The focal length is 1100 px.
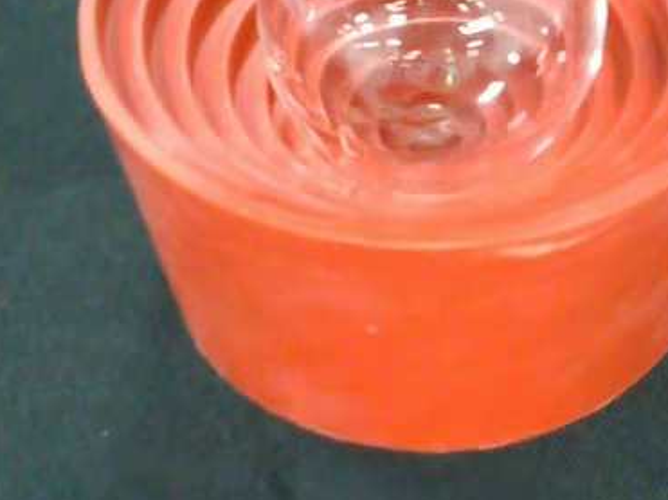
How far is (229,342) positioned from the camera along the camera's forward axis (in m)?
0.158

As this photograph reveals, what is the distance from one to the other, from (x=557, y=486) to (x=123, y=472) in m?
0.063

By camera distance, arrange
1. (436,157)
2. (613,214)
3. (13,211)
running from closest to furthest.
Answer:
(613,214) < (436,157) < (13,211)

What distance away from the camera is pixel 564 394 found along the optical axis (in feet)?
0.507

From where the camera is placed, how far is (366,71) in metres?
0.150

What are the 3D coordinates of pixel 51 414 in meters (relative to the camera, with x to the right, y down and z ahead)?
(-0.042, 0.025, 0.171)

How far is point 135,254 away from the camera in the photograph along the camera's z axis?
0.622 ft

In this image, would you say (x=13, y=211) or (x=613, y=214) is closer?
(x=613, y=214)

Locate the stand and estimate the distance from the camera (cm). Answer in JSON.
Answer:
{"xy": [440, 288], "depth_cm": 12.9}

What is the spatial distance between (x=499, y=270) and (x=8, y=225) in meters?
0.102

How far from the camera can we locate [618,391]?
16.3 centimetres

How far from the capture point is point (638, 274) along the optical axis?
0.139 meters

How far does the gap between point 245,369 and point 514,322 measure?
44 millimetres

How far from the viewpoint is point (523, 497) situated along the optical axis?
15.6 centimetres

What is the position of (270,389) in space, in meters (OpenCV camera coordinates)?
(-0.009, 0.020, 0.161)

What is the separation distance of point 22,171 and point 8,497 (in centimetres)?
6.4

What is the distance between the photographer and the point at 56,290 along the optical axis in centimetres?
18.6

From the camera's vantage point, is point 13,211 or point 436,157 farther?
point 13,211
